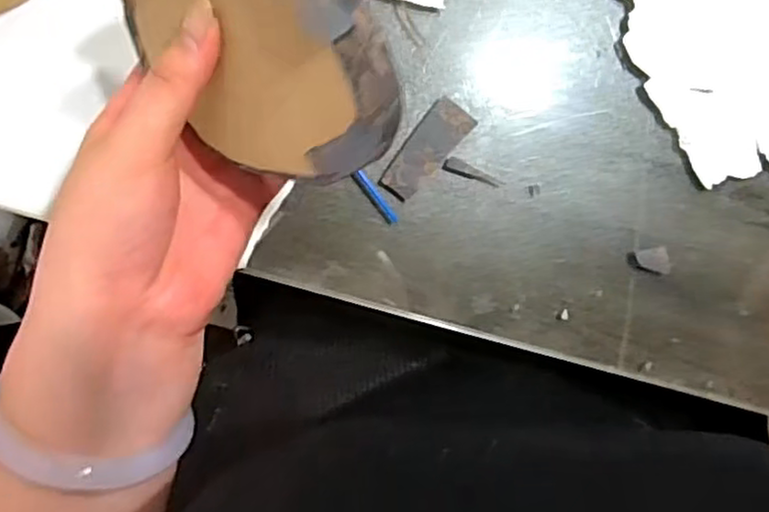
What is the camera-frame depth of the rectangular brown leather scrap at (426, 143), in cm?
37.8
